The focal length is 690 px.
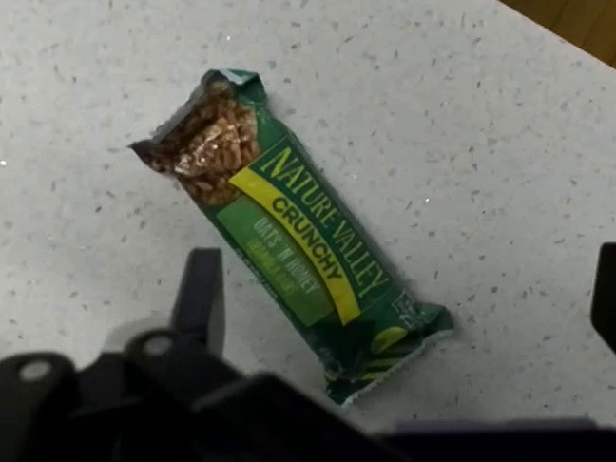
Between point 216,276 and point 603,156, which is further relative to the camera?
point 603,156

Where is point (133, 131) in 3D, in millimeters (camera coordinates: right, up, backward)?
(-63, 36, -245)

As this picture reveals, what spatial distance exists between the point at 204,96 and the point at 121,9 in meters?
0.046

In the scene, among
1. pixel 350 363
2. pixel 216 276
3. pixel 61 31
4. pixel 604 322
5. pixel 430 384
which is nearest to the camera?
pixel 216 276

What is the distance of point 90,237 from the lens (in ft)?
0.832

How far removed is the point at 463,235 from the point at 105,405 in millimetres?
187

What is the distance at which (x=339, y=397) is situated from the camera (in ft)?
0.876

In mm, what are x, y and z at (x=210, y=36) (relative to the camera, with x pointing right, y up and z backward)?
(-34, 68, -238)

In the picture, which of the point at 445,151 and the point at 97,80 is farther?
the point at 445,151

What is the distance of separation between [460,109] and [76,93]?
0.453 feet

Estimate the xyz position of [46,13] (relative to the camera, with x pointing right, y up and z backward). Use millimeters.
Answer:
(-90, 74, -230)

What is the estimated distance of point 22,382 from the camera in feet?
0.338

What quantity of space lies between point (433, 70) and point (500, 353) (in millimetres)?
116

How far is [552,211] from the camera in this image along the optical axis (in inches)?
10.60

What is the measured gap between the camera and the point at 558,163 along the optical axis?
0.264 m

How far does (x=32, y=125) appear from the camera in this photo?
0.240 m

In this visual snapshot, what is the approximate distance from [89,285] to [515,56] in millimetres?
178

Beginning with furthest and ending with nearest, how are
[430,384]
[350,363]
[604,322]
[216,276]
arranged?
[430,384] > [350,363] > [604,322] > [216,276]

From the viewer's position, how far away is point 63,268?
10.07 inches

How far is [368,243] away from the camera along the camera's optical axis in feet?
0.800

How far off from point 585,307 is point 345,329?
103 mm

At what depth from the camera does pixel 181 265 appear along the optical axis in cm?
26.0

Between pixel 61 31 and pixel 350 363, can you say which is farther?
pixel 350 363
